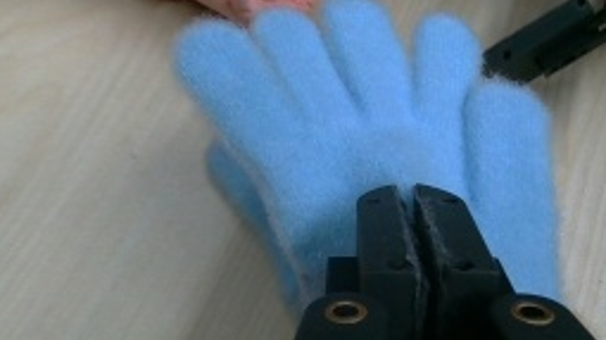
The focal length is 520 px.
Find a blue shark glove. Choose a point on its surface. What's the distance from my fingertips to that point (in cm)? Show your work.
Where the fingertips would meet: pixel (408, 227), depth: about 11.2 cm
Blue shark glove: pixel (345, 117), depth: about 14.2 cm
Ahead = object depth - fingertip depth = 14.2 - 11.2 = 3.0 cm
Right of the fingertips: about -1.4 cm
Down from the fingertips: about -2.8 cm
Straight-line distance = sqrt(ahead^2 + right^2 + down^2) = sqrt(3.0^2 + (-1.4)^2 + (-2.8)^2) = 4.3 cm
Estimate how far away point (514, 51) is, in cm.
17.3
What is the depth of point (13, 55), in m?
0.16
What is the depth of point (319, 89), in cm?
14.5
